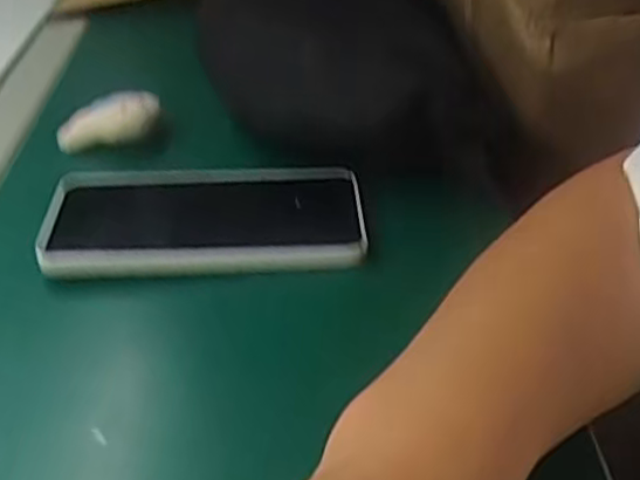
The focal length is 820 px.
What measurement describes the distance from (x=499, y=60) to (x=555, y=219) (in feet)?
1.007

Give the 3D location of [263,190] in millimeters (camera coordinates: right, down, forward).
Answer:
(-32, -28, 467)

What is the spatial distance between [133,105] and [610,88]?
351 millimetres

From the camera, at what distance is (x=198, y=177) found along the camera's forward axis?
0.460 m

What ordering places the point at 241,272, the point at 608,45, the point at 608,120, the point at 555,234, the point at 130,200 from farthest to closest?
the point at 608,120, the point at 608,45, the point at 130,200, the point at 241,272, the point at 555,234

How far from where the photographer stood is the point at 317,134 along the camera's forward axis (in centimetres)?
50.2

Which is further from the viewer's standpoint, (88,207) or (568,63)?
(568,63)

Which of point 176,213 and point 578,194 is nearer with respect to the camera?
point 578,194

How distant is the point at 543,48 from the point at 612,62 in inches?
2.03

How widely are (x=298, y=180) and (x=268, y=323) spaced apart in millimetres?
97

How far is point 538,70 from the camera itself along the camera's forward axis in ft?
2.029

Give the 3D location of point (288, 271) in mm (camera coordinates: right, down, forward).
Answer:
(-16, 15, 409)

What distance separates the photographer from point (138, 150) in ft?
1.745

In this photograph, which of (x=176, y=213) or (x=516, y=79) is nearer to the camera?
(x=176, y=213)

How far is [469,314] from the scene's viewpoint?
303mm

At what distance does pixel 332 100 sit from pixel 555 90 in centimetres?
21.4

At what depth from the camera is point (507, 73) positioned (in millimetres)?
609

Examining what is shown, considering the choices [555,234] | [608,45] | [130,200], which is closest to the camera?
[555,234]

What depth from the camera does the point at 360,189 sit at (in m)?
0.486

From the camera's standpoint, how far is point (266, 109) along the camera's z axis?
0.510m

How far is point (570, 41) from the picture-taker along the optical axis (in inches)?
22.55

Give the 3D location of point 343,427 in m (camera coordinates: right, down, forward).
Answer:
(0.007, 0.054, 0.238)

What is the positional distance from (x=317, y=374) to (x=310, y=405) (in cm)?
2.3
